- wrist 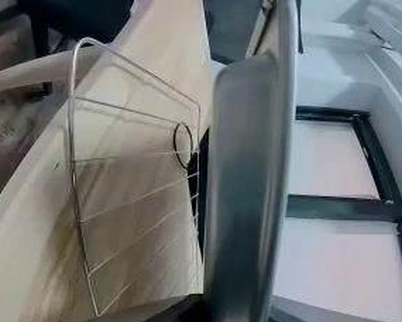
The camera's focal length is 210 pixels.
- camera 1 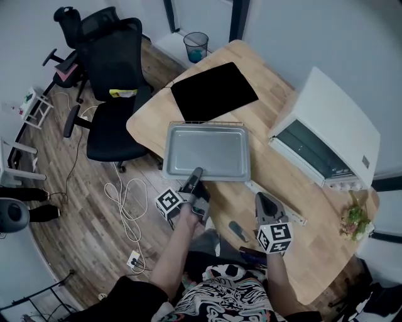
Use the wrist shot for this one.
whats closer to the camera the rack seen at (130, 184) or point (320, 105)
rack seen at (130, 184)

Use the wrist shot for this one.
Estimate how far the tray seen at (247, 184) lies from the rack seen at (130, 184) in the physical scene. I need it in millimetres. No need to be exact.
111

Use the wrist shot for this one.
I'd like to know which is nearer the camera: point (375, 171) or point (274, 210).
point (274, 210)

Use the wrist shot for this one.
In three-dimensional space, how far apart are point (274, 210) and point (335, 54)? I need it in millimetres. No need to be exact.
2192

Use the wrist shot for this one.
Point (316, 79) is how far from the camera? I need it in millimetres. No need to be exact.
1410

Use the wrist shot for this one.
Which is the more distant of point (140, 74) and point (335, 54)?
point (335, 54)

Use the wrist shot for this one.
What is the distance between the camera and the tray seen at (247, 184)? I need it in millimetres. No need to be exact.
66

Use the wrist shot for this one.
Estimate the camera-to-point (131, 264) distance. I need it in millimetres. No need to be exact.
149

